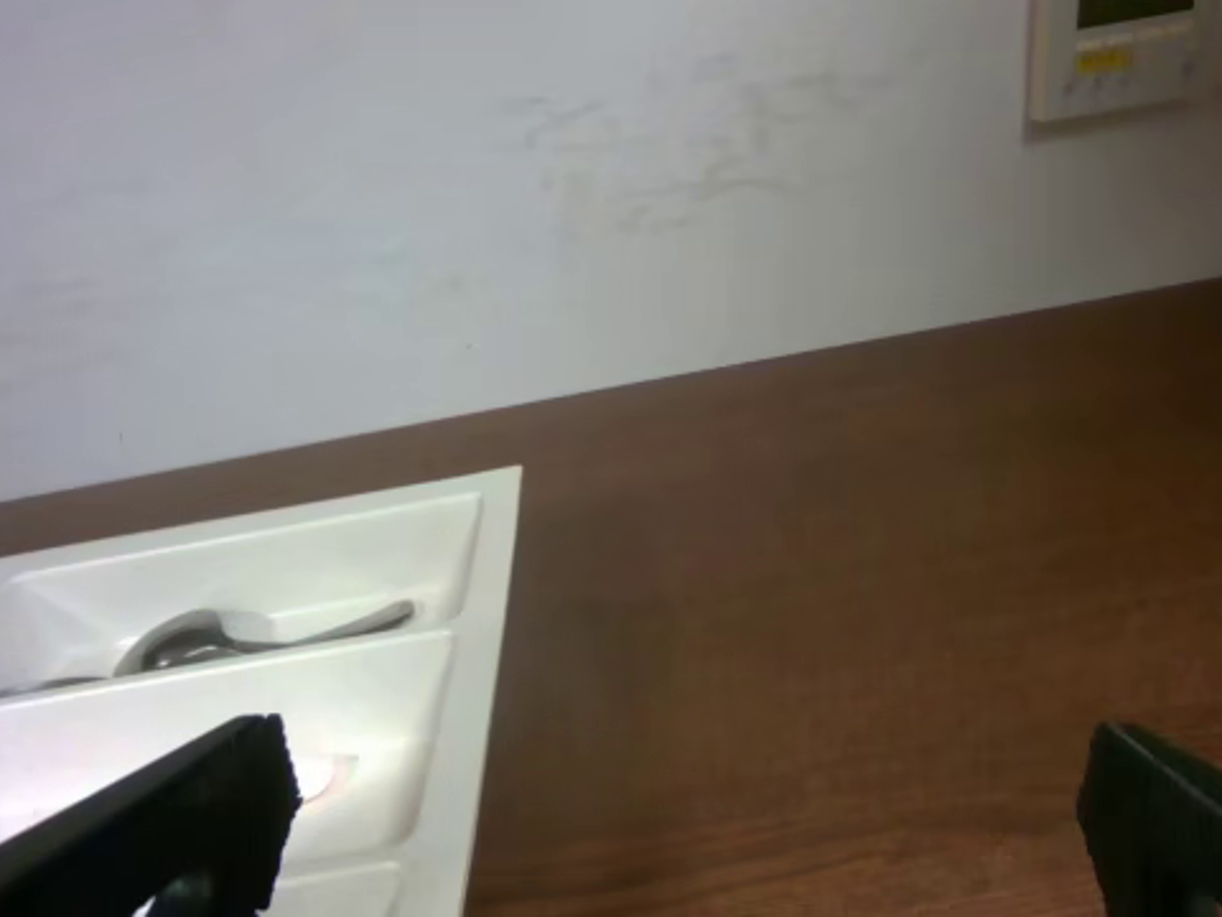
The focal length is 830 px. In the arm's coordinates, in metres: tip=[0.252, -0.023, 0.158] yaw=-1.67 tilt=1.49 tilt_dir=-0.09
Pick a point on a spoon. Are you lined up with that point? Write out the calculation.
Spoon: at (189, 640)
Going straight down, the gripper lands: below the picture
Error right in the picture ≈ -0.267 m
Error up in the picture ≈ 0.240 m
Picture right, in the arm's axes = (cos(yaw), sin(yaw)) = (cos(-1.67), sin(-1.67)) = (-0.099, -0.995)
Picture up, in the arm's axes = (-sin(yaw), cos(yaw)) = (0.995, -0.099)
Move = error right × picture right + error up × picture up = -0.267 × (-0.099, -0.995) + 0.240 × (0.995, -0.099) = (0.265, 0.242) m
Target = tip + move = (0.252, -0.023) + (0.265, 0.242) = (0.517, 0.219) m
Length of the move = √(0.265² + 0.242²) = 0.359 m
Lined up (within 0.02 m)? 0.359 ≥ 0.02, so no
